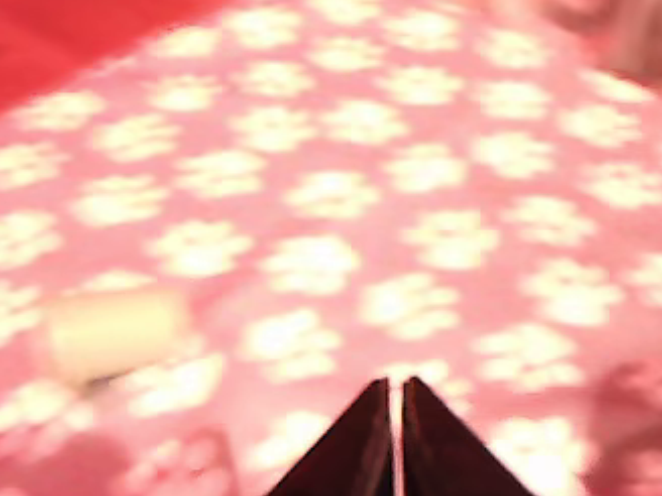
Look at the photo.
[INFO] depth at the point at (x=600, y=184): 15 in
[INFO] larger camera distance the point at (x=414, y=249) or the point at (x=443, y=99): the point at (x=443, y=99)
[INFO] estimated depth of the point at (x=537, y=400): 12 in
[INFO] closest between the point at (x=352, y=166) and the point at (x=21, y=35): the point at (x=352, y=166)
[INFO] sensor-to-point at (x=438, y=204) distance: 15 in
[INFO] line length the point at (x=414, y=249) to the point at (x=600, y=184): 4 in
